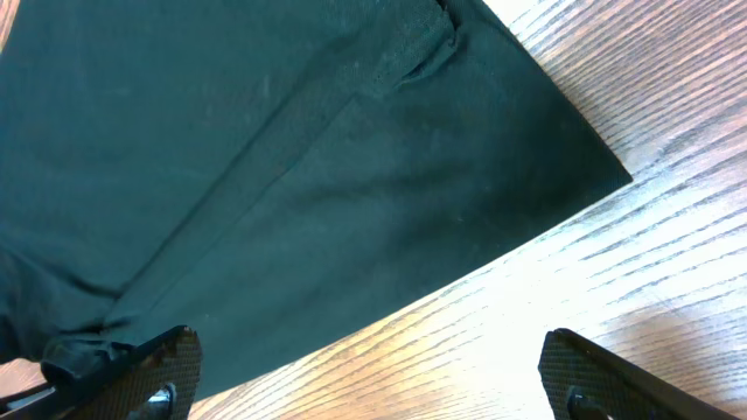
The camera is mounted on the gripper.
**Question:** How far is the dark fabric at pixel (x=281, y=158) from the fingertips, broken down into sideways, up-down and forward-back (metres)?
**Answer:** Left by 0.053 meters, up by 0.005 meters, forward by 0.145 meters

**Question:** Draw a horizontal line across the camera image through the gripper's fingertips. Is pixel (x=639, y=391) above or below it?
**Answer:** Below

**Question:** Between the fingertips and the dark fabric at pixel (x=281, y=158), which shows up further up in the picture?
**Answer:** The dark fabric at pixel (x=281, y=158)

